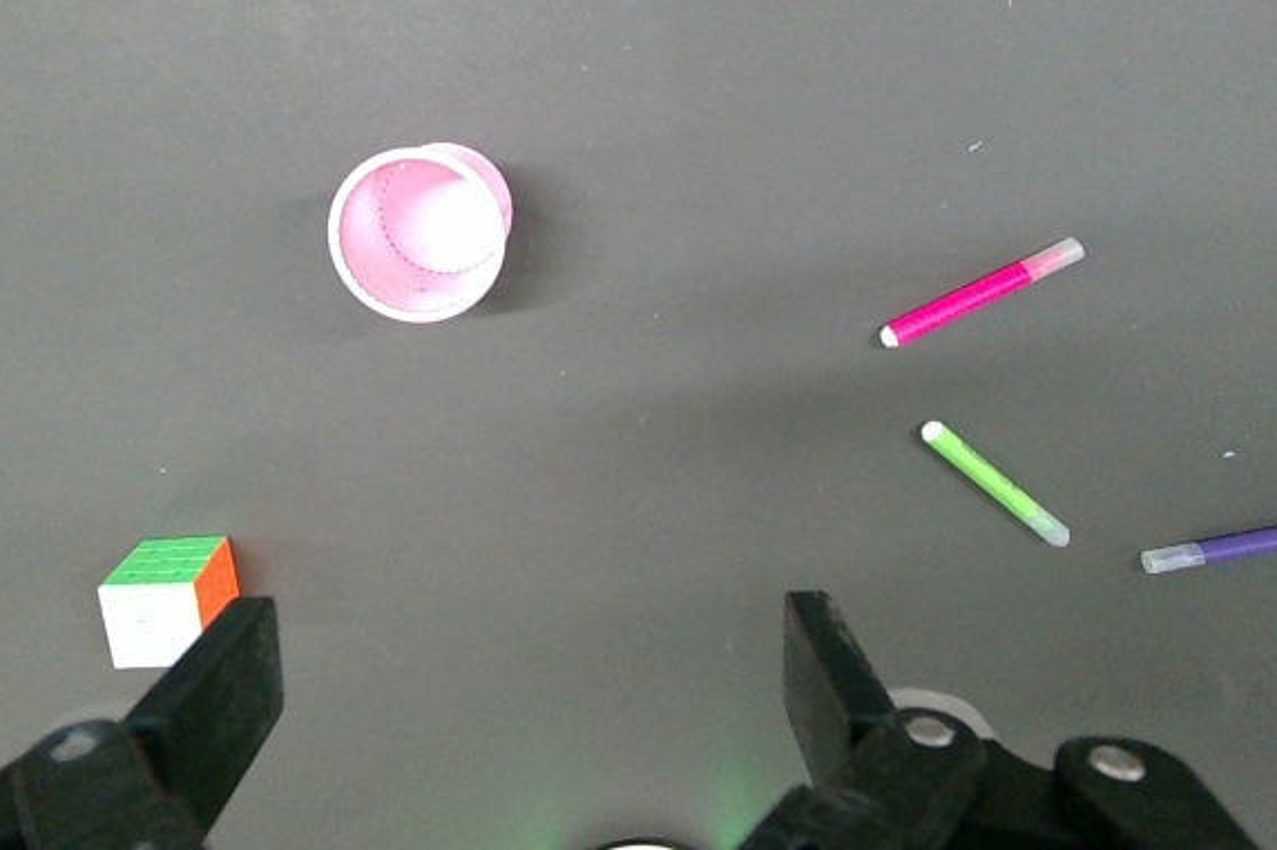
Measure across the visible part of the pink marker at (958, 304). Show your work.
Actual span ≈ 13.5 cm
Edges: (883, 340), (1080, 246)
Span in the image = √((1080 - 883)² + (340 - 246)²) = 218 px
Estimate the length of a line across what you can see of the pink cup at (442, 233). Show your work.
Actual span ≈ 9.1 cm
Edges: (329, 233), (507, 233)
Span in the image = 507 - 329 = 178 px
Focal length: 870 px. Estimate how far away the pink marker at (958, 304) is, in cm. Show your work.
Depth = focal length × actual span / span in the image = 870 × 13.5 / 218 = 53.9 cm
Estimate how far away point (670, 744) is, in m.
0.64
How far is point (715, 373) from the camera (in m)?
0.57
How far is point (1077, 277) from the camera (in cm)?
55.0
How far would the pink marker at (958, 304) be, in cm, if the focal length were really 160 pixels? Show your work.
Depth = focal length × actual span / span in the image = 160 × 13.5 / 218 = 9.9 cm
